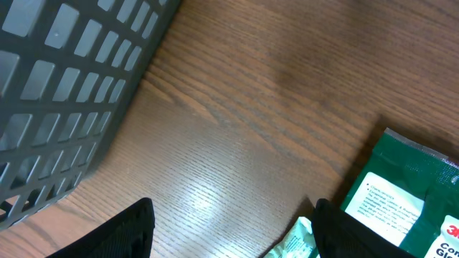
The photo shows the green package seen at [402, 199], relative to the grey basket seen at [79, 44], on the right.
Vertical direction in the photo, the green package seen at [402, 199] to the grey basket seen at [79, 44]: up.
